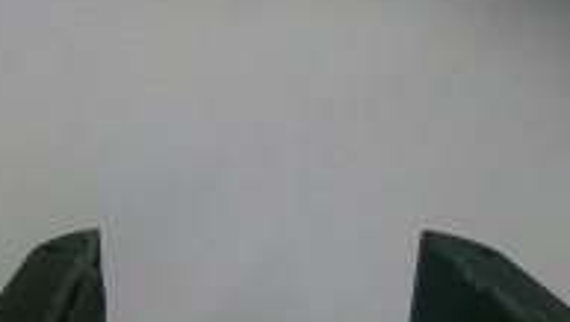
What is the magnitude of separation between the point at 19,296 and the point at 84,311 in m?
0.010

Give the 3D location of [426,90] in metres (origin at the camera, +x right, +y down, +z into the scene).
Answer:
(0.058, -0.029, 0.282)

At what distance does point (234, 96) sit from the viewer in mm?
248

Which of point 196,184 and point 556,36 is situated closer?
point 196,184

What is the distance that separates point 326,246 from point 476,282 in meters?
0.128

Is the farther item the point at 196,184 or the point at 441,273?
the point at 196,184

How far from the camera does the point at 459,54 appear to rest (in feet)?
1.001

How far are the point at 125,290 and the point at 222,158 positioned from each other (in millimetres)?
64

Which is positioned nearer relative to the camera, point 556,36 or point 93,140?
point 93,140

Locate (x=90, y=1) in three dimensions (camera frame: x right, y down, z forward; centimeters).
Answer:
(-8.0, -6.5, 26.2)

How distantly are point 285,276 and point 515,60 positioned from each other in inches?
6.84

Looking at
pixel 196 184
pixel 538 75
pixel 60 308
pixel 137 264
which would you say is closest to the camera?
pixel 60 308

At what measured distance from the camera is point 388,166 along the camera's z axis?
246 millimetres

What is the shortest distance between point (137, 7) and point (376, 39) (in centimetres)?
10.5

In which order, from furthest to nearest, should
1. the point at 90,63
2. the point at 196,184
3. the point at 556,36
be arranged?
the point at 556,36
the point at 90,63
the point at 196,184

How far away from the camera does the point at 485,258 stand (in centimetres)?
9.4

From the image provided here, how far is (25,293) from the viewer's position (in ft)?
0.254

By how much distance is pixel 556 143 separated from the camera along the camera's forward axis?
28.3 cm

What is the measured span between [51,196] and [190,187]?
4.6 cm

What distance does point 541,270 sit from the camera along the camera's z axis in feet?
0.768

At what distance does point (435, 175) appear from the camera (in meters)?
0.250

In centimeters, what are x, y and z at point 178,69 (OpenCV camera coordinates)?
(-4.1, -3.5, 25.0)

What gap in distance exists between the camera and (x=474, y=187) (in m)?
0.252
